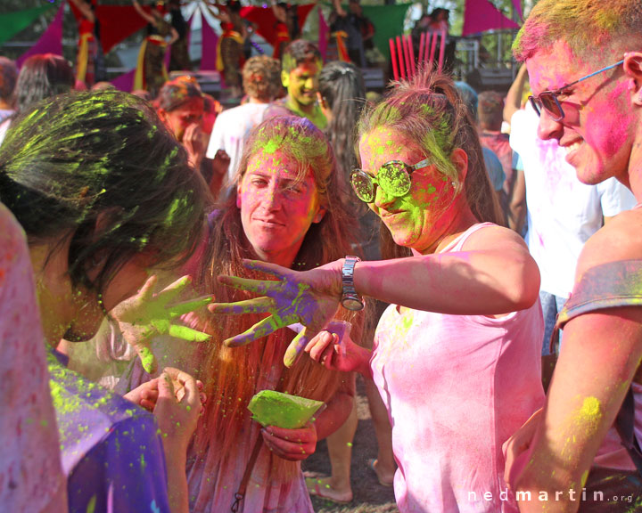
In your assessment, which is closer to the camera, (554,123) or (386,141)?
(554,123)

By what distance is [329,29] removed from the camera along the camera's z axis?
12688 millimetres

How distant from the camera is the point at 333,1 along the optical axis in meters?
12.9

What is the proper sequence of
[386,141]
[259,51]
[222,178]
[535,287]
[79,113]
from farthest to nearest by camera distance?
1. [259,51]
2. [222,178]
3. [386,141]
4. [535,287]
5. [79,113]

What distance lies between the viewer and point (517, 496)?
1.32 m

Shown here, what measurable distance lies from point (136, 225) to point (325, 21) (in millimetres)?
14710

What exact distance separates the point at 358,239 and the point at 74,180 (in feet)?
4.93

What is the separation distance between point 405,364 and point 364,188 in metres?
0.52

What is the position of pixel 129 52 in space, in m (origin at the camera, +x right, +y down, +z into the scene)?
(-5.09, -5.44, 16.41)

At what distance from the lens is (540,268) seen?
332 cm

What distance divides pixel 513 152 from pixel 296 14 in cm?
1044

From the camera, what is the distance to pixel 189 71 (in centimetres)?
1295

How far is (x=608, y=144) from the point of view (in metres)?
1.32

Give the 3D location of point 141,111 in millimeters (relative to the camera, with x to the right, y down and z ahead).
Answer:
(-348, -281, 1196)

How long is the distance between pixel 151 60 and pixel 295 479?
1108cm

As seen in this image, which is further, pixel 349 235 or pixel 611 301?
pixel 349 235

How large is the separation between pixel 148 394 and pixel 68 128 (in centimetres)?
75

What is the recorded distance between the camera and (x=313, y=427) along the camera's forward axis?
1938 mm

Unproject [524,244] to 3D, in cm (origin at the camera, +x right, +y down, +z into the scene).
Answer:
(50, -3, 150)

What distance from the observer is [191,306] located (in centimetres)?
142

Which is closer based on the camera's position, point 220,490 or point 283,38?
point 220,490

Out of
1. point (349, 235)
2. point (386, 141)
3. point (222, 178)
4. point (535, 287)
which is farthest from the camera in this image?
point (222, 178)

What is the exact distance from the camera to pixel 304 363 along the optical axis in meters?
1.99
